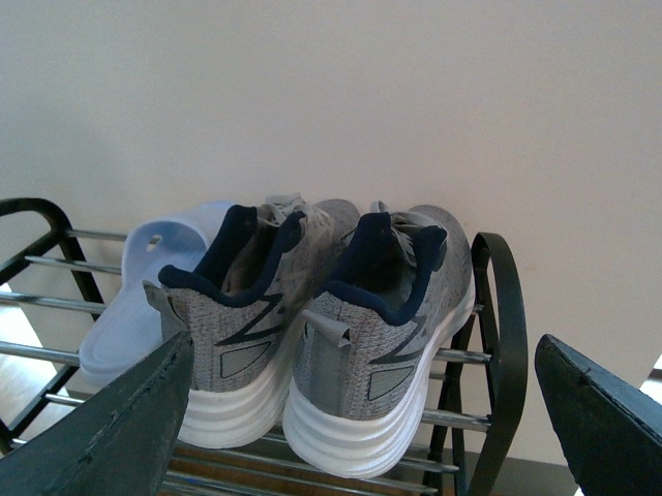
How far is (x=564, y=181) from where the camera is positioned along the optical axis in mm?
379

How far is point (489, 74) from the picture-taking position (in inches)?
13.48

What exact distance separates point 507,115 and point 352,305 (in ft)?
0.891

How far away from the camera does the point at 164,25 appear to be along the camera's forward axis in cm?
36.5

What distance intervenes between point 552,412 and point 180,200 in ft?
1.439

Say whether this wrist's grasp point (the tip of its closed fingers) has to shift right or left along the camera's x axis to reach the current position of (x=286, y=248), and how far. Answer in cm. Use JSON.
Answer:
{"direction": "left", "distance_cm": 3.3}

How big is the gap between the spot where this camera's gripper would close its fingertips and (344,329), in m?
0.080

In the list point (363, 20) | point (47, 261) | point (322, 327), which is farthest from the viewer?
point (47, 261)

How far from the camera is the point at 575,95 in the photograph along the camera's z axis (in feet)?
1.115

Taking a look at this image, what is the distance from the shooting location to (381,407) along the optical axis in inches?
7.94

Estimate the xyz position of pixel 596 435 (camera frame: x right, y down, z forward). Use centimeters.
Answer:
(5.1, 3.5, 7.9)

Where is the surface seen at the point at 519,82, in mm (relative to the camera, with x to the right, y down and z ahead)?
(157, -143, 342)

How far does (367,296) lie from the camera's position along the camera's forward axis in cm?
17.7

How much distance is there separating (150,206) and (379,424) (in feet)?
1.237

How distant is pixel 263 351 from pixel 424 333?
8.8 cm

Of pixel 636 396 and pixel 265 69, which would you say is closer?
pixel 636 396

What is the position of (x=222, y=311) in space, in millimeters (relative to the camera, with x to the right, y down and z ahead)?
(-52, 29, 199)

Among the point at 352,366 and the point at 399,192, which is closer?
the point at 352,366

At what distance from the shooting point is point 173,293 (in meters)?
0.191

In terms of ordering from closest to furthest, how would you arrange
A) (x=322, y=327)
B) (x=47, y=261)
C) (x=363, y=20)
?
1. (x=322, y=327)
2. (x=363, y=20)
3. (x=47, y=261)

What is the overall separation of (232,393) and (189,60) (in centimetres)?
30.8

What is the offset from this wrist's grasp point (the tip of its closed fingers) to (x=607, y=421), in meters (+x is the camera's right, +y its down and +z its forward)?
(0.044, 0.009, -0.024)

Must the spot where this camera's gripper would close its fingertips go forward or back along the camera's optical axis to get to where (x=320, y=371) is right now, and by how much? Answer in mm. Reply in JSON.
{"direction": "forward", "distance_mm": 100}

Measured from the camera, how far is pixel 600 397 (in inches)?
3.04

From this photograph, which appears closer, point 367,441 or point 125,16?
point 367,441

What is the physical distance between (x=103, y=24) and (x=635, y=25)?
17.52 inches

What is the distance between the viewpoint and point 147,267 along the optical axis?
0.361 meters
